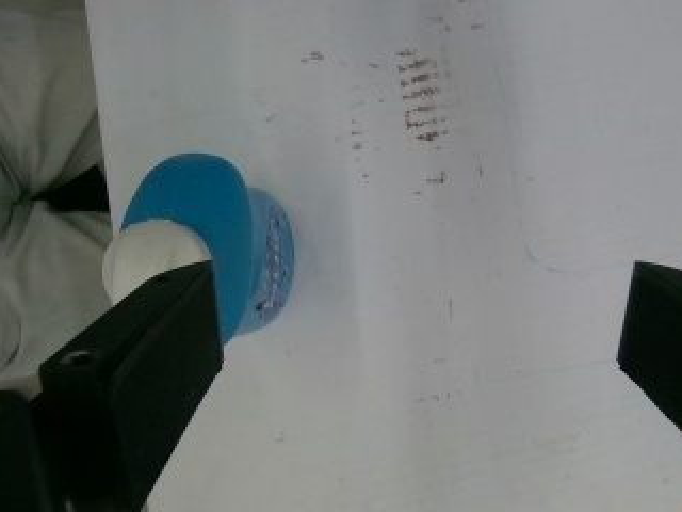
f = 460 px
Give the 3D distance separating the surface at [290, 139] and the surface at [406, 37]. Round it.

12 cm

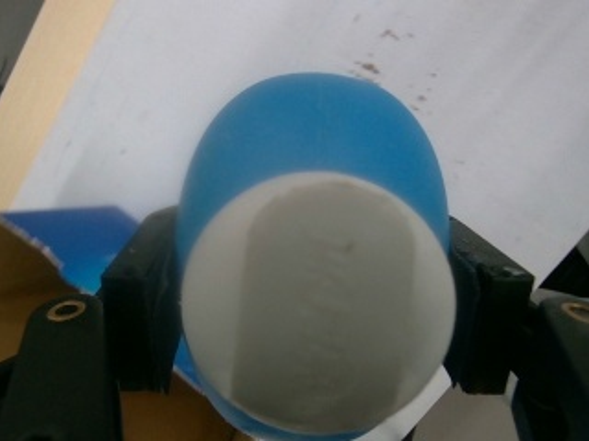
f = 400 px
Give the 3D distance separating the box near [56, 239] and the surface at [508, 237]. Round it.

39 cm

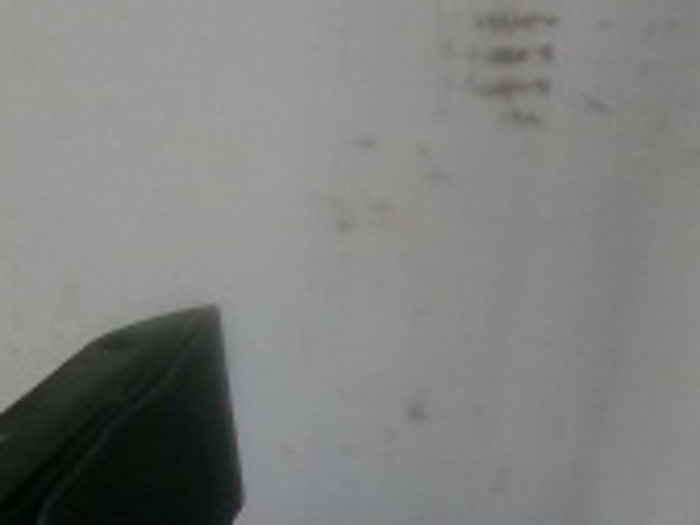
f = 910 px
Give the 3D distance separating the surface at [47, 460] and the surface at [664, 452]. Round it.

27 cm

